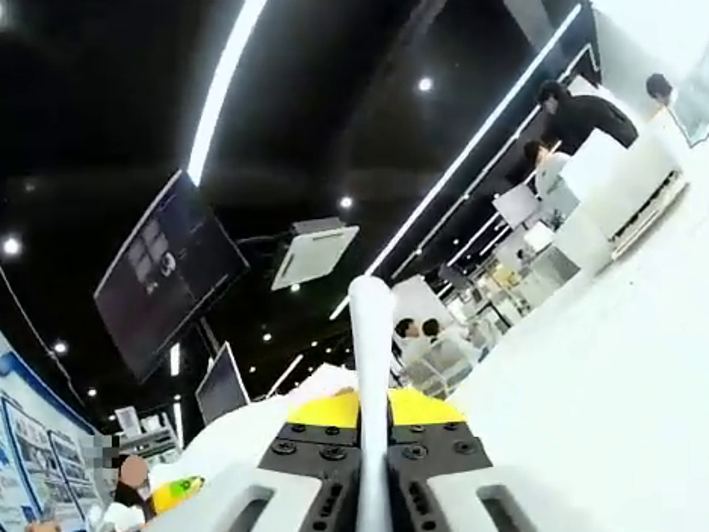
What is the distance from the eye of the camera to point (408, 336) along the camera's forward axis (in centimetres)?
346.7

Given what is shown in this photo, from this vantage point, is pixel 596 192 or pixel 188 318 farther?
pixel 188 318

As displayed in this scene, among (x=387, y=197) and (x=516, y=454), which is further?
(x=387, y=197)

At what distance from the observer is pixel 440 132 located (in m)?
3.608

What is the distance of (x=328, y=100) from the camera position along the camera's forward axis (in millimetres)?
2513

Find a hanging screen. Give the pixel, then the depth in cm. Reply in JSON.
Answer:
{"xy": [168, 277], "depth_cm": 75.6}

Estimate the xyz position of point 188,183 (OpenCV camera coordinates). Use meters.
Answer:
(-0.444, -0.211, 0.743)

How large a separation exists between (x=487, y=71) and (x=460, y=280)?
2.574m

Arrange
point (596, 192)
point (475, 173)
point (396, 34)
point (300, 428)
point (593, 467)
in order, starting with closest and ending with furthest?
point (300, 428) → point (593, 467) → point (596, 192) → point (396, 34) → point (475, 173)

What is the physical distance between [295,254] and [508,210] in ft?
7.478

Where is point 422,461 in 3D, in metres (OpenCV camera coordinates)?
(0.016, 0.050, 0.069)

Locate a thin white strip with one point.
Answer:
(371, 336)

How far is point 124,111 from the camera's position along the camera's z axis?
1.581 meters

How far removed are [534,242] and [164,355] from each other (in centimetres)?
319.1

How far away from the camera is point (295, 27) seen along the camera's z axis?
180.6 centimetres

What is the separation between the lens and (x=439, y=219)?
5.575m

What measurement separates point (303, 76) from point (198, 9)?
3.431ft

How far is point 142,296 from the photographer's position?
0.778 meters

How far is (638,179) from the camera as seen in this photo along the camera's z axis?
1.506ft
